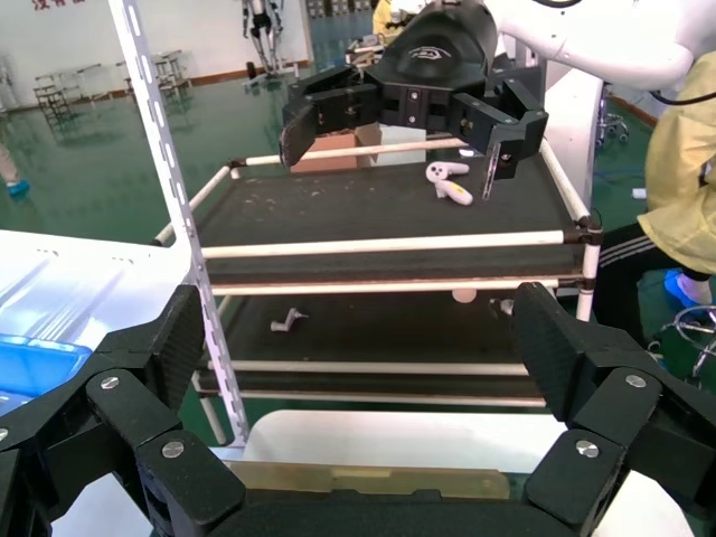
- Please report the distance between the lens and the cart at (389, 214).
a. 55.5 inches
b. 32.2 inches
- a
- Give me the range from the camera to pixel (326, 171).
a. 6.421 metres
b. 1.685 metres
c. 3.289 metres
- b
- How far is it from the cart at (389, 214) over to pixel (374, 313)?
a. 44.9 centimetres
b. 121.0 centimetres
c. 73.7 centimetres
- a
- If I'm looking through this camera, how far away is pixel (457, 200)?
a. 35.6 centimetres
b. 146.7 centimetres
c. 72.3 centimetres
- b
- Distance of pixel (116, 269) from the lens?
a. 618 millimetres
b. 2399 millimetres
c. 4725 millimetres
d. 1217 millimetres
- a
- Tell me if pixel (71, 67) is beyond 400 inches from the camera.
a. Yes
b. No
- b
